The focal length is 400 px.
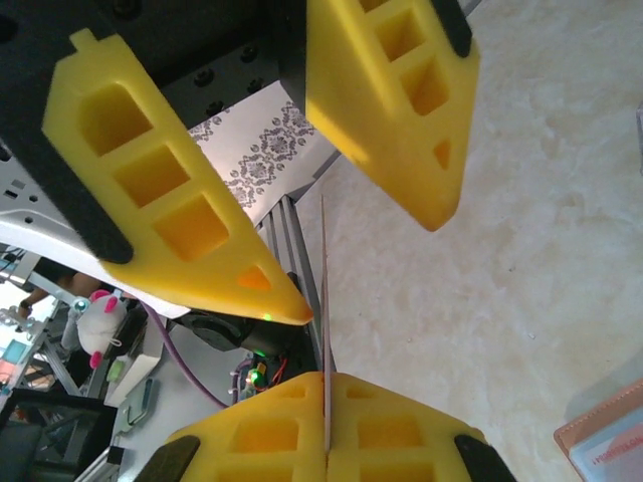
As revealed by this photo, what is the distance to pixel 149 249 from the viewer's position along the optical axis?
0.07 m

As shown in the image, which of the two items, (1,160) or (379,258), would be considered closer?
(1,160)

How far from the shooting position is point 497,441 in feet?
0.85

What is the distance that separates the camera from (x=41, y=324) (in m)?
3.19

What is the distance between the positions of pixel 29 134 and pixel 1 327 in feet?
13.14

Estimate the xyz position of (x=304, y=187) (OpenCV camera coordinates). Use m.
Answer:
(-0.031, -0.108, 0.738)

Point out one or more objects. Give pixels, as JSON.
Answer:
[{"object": "card", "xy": [324, 290]}]

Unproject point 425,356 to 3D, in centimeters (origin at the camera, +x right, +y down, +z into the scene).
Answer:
(8.8, 9.4, 33.3)

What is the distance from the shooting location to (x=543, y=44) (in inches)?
16.12

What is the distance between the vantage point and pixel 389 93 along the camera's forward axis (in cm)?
8.2

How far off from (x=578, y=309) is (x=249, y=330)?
0.31 meters

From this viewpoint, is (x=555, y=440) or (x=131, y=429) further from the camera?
(x=131, y=429)

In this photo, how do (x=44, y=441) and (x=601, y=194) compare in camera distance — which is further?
(x=44, y=441)

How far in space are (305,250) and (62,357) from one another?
3716 mm

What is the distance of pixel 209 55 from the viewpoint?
0.373ft

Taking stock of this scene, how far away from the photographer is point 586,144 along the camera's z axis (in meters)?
0.32

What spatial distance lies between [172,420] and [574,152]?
2.143 ft

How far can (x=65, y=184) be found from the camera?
0.07 m
